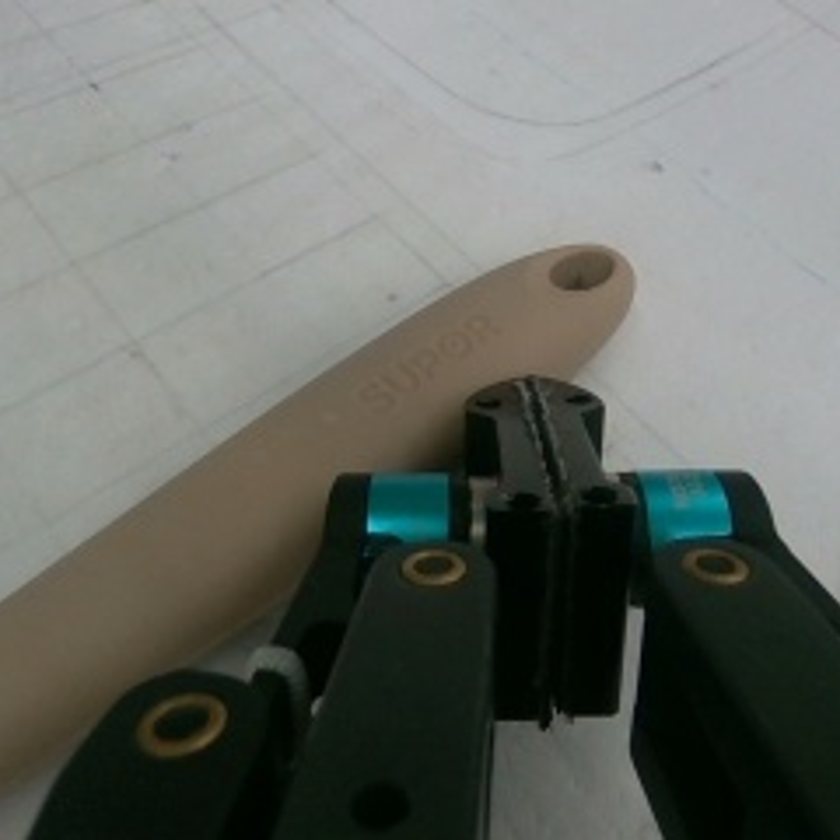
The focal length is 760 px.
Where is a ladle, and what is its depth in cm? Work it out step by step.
Pixel: (285, 470)
Endpoints: (137, 507), (228, 636)
Size in pixels = √((228 − 137)² + (636 − 507)²) = 158 px
Real size ≈ 1.7 cm
Depth = focal length × real size ÷ size in pixels = 760 × 1.7 ÷ 158 = 8.2 cm
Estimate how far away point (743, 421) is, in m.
0.122
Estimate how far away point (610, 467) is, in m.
0.113
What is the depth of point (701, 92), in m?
0.166
